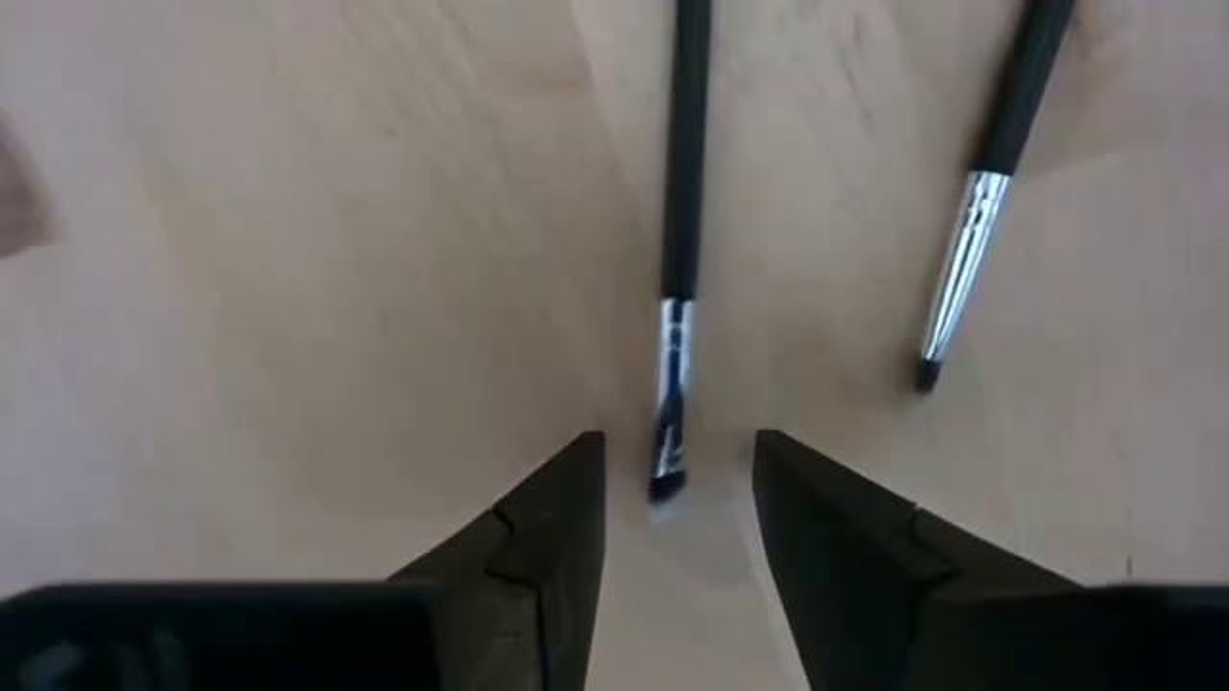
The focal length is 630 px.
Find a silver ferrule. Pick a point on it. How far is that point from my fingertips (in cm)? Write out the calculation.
Where the fingertips would meet: pixel (678, 456), depth ≈ 10.9 cm
Silver ferrule: pixel (988, 185), depth ≈ 10.3 cm
Forward = object depth - fingertip depth = 10.3 - 10.9 = -0.6 cm
Right of the fingertips ≈ 5.1 cm
Down from the fingertips ≈ -4.6 cm
Straight-line distance = sqrt(forward^2 + right^2 + down^2) = sqrt((-0.6)^2 + 5.1^2 + (-4.6)^2) = 6.9 cm
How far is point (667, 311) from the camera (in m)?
0.110
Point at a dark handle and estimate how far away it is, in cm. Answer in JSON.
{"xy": [1022, 112], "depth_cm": 9.9}
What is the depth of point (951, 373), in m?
0.111
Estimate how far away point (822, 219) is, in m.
0.106
